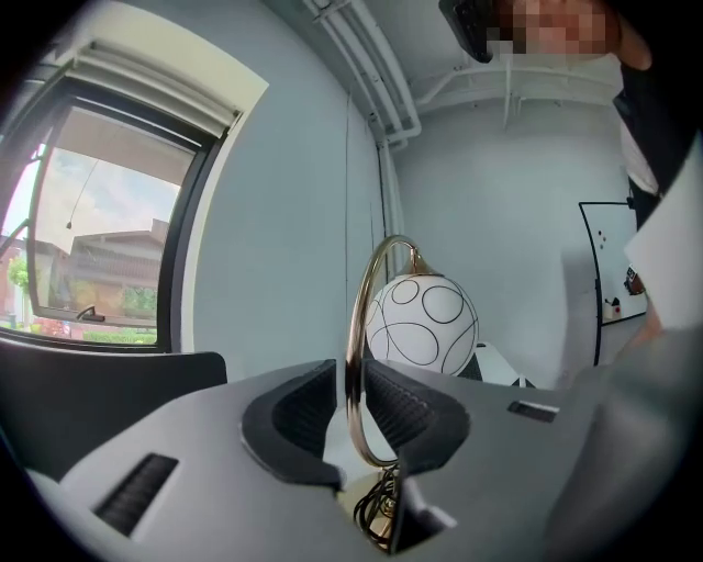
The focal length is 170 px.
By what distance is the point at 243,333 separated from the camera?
0.293 meters

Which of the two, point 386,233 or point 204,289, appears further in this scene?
point 386,233

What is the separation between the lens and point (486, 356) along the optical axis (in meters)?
0.770

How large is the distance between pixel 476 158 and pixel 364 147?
1.161m

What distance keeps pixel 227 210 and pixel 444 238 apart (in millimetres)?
1485

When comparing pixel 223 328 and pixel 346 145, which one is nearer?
pixel 223 328

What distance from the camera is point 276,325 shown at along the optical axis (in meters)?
0.370

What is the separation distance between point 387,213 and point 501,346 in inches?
56.36

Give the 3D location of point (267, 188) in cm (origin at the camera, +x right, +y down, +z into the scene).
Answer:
(-21.2, -23.5, 36.2)

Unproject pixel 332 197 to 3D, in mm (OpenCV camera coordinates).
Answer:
(-77, -342, 629)

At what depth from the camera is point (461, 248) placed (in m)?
1.230

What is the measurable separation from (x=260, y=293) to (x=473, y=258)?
1.493 m

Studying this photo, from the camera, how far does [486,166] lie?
3.732 feet

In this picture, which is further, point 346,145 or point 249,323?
point 346,145

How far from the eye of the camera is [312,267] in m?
0.501

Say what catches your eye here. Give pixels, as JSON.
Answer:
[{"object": "stem", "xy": [355, 329]}]

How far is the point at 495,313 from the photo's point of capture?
3.520 feet

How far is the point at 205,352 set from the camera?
17.1 cm
